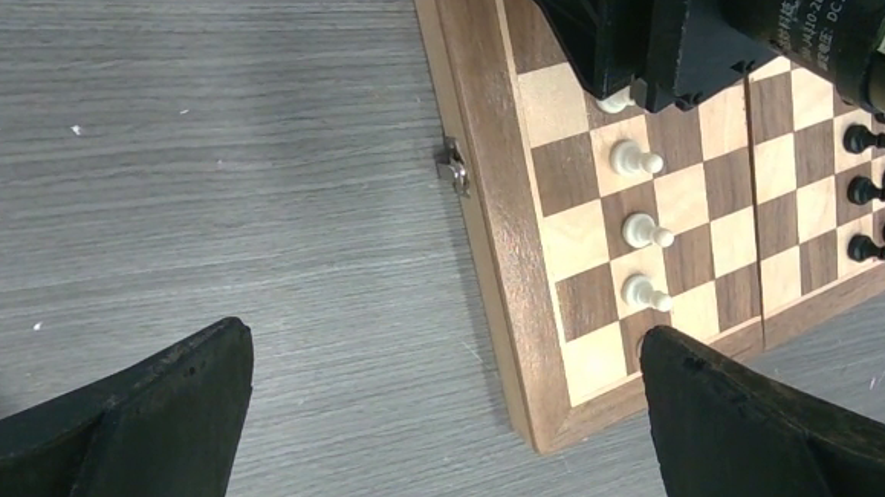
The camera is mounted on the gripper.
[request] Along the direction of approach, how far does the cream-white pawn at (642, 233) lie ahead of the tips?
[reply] approximately 12cm
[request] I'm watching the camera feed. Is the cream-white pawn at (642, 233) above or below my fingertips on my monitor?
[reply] above
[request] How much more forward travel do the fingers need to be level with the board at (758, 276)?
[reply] approximately 13cm
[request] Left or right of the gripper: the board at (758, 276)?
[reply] right
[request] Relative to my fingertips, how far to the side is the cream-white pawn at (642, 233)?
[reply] right 9cm
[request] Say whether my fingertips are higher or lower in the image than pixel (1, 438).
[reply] higher
